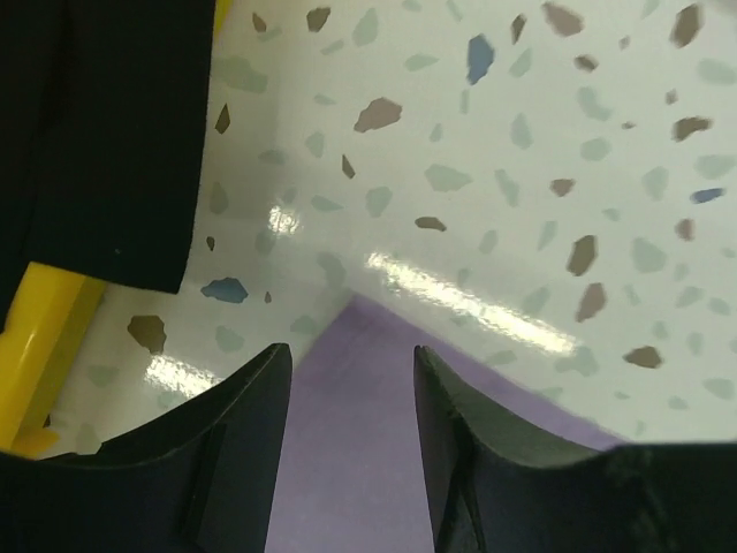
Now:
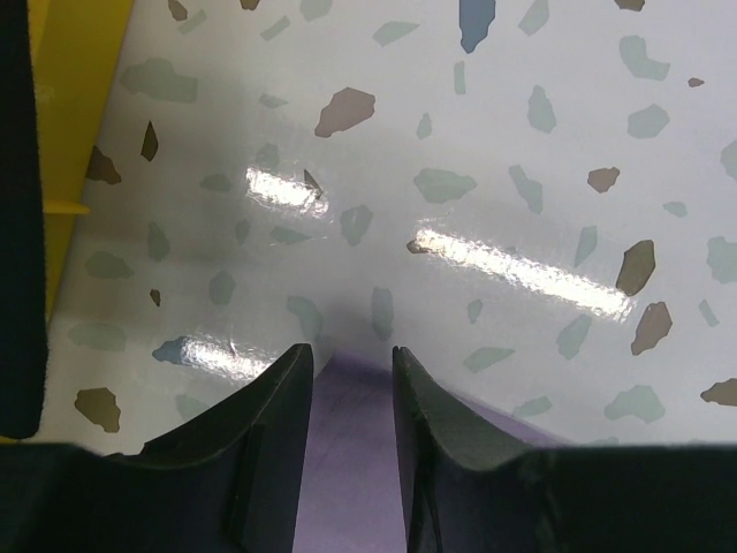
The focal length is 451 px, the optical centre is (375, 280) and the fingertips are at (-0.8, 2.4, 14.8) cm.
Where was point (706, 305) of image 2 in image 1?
[630, 289]
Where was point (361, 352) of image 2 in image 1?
[374, 302]
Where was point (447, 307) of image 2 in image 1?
[442, 272]
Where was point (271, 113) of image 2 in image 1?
[321, 109]
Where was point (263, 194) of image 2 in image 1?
[308, 169]
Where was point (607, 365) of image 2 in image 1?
[558, 329]
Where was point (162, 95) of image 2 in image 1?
[238, 85]
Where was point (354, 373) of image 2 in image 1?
[365, 319]
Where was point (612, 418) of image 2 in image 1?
[559, 371]
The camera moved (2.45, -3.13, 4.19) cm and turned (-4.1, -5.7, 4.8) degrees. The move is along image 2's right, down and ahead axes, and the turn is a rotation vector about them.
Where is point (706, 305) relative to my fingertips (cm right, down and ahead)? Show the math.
Same point in image 1: (630, 289)
Lens distortion: small
Corrected for the turn = (630, 289) rotated by (4.1, 5.7, -4.8) degrees = (692, 231)
Shift in y = 231 - 305 = -74 px
Pixels from centre = 231 - 280 = -49 px
Depth = (focal length × move down - pixels from centre × move ahead) / shift = (451 × (-3.13) - (-49) × 4.19) / (-74) = (-1411.63 - (-205.31)) / (-74) = -1206.32 / (-74) = 16.3 cm
Right of the camera ≈ 12.2 cm
Down from the camera ≈ 0.9 cm
Offset = (right, down, depth) - fingertips = (12.2, 0.9, 16.3) - (-0.8, 2.4, 14.8) = (13.0, -1.5, 1.5) cm
Between the fingers? no
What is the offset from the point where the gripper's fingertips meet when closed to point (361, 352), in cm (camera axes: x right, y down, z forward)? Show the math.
Same point in image 1: (374, 302)
Lens distortion: small
Corrected for the turn = (374, 302) rotated by (4.1, 5.7, -4.8) degrees = (419, 268)
Shift in y = 268 - 352 = -84 px
Pixels from centre = 268 - 280 = -12 px
Depth = (focal length × move down - pixels from centre × move ahead) / shift = (451 × (-3.13) - (-12) × 4.19) / (-84) = (-1411.63 - (-50.28)) / (-84) = -1361.35 / (-84) = 16.2 cm
Right of the camera = (x - centre x) × depth / focal length = (361 - 375) × 16.2 / 451 = -0.5 cm
Down from the camera = (y - centre y) × depth / focal length = (352 - 280) × 16.2 / 451 = 2.6 cm
Offset = (right, down, depth) - fingertips = (-0.5, 2.6, 16.2) - (-0.8, 2.4, 14.8) = (0.3, 0.2, 1.4) cm
Between the fingers? maybe
